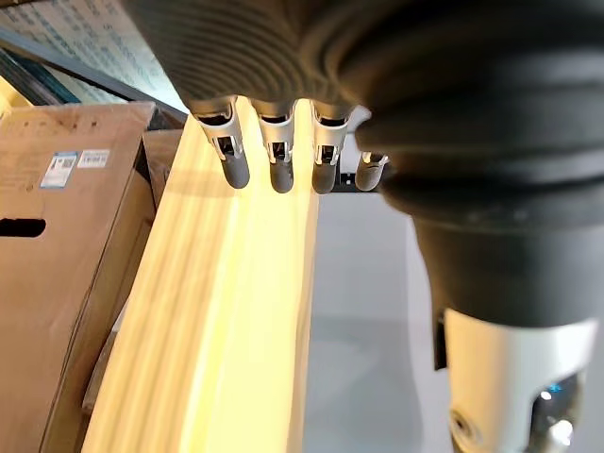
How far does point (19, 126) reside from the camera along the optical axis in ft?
1.510

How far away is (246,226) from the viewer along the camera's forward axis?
16.5 centimetres

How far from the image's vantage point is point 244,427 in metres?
0.188

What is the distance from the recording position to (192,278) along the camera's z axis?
0.142m

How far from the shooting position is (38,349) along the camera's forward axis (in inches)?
13.03

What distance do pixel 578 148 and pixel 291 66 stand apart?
5.9 cm

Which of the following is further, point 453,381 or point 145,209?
point 145,209

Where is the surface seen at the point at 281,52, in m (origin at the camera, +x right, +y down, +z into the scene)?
(-0.006, -0.042, 0.065)

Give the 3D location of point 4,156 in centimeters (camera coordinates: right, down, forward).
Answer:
(-48.2, -12.8, 44.2)

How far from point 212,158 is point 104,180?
0.325 m

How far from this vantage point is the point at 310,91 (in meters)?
0.079

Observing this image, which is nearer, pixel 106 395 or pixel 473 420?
pixel 473 420

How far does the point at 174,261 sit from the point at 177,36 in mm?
109

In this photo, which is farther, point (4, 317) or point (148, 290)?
point (4, 317)

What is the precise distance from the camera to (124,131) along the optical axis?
0.421m

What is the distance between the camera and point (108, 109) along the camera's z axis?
43.9 centimetres

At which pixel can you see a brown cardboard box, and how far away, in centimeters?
(56, 236), 38.1 centimeters

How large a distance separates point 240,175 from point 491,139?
109mm
